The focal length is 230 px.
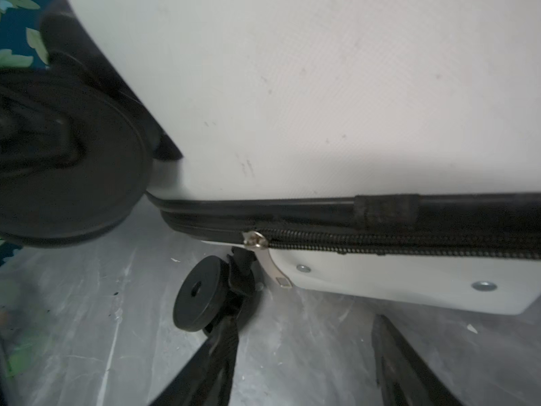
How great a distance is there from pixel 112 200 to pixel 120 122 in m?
0.03

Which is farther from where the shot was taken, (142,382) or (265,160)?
(142,382)

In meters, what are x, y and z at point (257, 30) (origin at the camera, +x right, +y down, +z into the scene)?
(-0.003, -0.046, 0.064)

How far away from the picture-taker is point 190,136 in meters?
0.11

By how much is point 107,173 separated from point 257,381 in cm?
17.3

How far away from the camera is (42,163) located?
0.303 ft

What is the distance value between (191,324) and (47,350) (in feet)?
0.80

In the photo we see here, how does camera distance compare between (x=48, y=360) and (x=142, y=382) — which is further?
(x=48, y=360)

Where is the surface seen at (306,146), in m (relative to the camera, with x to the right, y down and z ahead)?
(0.014, -0.020, 0.083)

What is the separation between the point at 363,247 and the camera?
88mm

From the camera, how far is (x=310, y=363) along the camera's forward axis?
0.17m

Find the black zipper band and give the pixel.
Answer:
[420,242]

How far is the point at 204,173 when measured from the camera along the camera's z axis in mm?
120

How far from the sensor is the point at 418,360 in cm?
6.2

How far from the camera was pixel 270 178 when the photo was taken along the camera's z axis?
102 mm

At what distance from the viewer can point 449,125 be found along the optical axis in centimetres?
5.6

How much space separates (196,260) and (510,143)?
0.945ft

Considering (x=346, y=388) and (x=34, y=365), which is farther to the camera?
(x=34, y=365)
